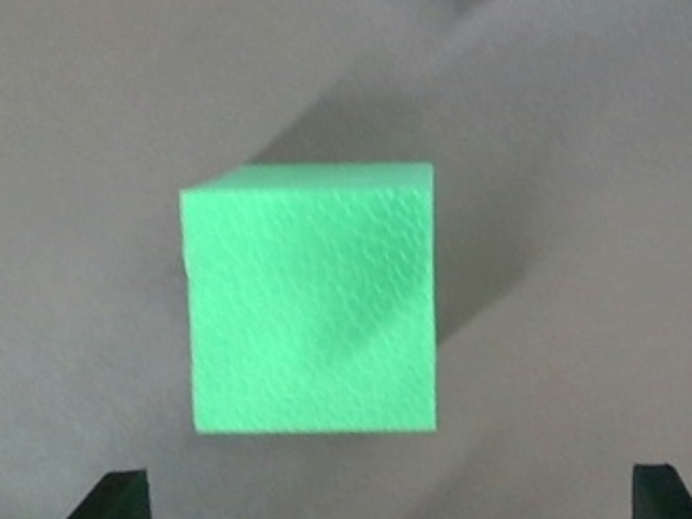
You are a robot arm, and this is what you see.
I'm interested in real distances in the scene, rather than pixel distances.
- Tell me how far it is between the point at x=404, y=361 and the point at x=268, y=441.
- 9.0 centimeters
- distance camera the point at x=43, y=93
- 26.2 centimeters
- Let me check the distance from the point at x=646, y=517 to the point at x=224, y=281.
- 11.1 centimeters
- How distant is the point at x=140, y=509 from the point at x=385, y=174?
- 10.9 centimeters
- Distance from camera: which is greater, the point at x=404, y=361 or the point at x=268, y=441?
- The point at x=268, y=441
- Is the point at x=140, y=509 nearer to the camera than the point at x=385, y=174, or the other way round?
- The point at x=140, y=509
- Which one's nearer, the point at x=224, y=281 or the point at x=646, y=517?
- The point at x=646, y=517
